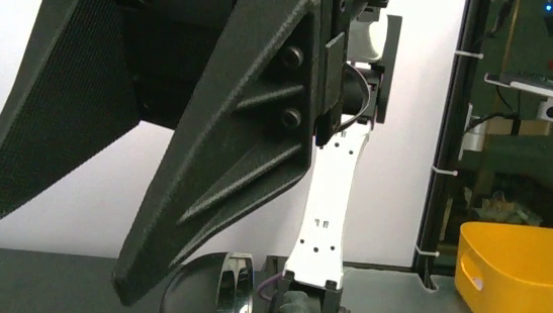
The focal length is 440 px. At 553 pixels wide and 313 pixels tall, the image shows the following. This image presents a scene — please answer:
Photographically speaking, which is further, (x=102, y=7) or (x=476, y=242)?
(x=476, y=242)

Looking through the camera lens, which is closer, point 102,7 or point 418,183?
point 102,7

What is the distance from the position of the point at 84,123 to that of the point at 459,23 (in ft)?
2.301

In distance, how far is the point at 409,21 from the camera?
71.5 cm

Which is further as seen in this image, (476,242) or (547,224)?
(547,224)

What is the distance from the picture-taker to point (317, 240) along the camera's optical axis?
482mm

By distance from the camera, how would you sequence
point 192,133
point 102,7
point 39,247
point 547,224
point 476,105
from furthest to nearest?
1. point 547,224
2. point 39,247
3. point 476,105
4. point 102,7
5. point 192,133

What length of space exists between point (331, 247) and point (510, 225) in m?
0.473

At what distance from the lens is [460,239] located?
745 mm

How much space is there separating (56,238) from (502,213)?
8.965 ft

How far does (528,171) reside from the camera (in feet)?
8.882

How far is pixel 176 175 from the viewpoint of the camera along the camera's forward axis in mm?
117

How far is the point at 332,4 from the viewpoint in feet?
0.457

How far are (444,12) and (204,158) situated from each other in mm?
701

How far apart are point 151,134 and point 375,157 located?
15.48 inches

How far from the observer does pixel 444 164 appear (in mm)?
768

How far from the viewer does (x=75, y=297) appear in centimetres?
66.4

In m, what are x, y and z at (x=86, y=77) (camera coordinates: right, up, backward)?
(-0.067, 0.028, -0.156)

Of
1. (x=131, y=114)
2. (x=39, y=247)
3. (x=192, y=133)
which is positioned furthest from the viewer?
(x=39, y=247)

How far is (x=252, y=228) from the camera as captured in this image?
0.812m

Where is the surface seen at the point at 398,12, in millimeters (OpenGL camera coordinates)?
(201, 237, -712)

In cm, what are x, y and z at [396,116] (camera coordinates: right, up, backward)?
(21.0, 7.0, -76.2)

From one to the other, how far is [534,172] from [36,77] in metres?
3.076
